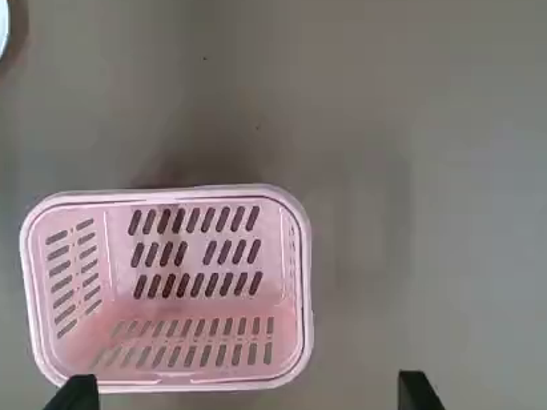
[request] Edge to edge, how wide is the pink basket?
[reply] 0.192 meters
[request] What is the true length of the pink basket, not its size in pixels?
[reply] 0.273 meters
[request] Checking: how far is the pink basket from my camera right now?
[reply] 0.645 meters
